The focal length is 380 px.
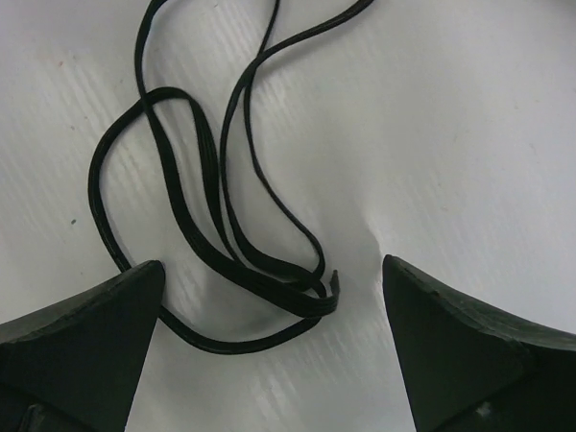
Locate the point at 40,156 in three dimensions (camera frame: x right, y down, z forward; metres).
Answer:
(-0.098, -0.024, 0.149)

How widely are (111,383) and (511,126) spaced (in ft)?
0.58

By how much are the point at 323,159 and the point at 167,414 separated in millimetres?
132

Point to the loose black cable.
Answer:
(275, 285)

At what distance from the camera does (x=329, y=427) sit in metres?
0.17

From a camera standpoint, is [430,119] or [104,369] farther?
[430,119]

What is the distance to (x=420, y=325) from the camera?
108 mm

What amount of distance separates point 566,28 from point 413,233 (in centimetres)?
10.5

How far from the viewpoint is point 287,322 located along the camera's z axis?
0.17 m

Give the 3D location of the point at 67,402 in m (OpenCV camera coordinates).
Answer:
(-0.049, 0.042, 0.083)

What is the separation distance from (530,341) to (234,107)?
0.12 m

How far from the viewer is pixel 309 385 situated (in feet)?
0.56

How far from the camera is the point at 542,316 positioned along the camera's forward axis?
17.5cm

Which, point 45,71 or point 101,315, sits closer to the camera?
point 101,315

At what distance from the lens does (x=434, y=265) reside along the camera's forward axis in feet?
0.55

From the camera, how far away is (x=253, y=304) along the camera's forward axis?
0.16 metres

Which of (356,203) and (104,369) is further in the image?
(356,203)

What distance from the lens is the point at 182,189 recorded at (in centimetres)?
15.4
